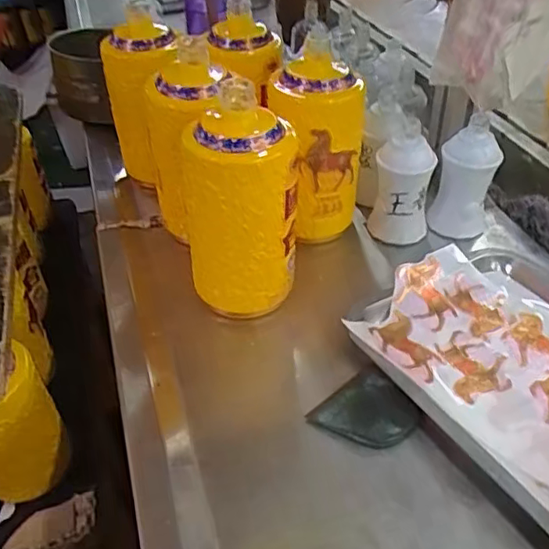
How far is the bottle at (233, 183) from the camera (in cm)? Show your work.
Edge pixels: (239, 77), (239, 318)
Real span ≈ 19.7 cm
Apparent span = 318 - 77 = 241 px
Focal length ≈ 580 px
Distance = focal length * real span / apparent span = 580 * 19.7 / 241 = 47.4 cm
